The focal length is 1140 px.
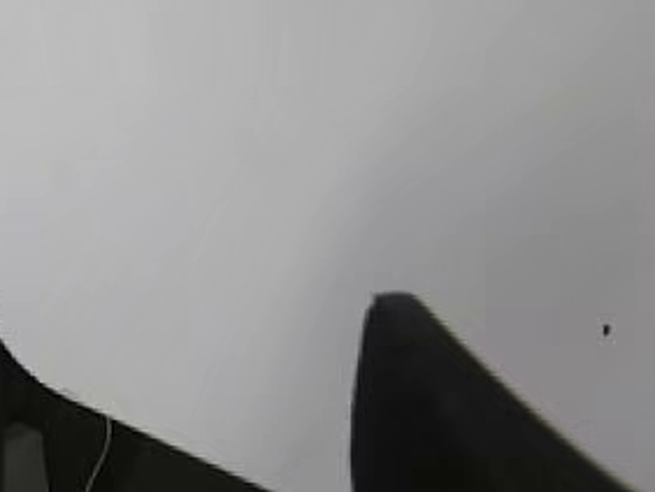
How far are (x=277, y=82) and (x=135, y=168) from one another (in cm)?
5.1

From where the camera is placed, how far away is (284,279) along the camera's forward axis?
0.353m

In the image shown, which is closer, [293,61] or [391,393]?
[391,393]

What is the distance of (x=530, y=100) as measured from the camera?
1.172ft

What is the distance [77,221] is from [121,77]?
0.046 m

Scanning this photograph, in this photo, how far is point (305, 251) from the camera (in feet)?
1.159

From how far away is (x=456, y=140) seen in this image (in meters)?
0.356

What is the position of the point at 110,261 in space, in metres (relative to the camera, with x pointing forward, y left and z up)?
(0.346, 0.067, -0.005)

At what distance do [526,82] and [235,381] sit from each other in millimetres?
128

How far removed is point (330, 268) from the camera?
1.164 ft

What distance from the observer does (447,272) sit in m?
0.359

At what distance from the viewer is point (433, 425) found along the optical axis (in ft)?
0.315

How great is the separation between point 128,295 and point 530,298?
123mm

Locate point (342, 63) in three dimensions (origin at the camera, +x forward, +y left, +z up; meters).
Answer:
(0.349, -0.005, 0.056)

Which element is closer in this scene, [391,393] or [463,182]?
[391,393]

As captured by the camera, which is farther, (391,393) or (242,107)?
(242,107)

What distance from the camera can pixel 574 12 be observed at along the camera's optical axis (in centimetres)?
35.6

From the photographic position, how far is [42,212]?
0.342 m

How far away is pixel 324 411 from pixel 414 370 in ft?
0.847

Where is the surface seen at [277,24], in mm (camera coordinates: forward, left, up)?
(345, 15, 68)

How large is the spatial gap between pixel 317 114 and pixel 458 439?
0.862 ft
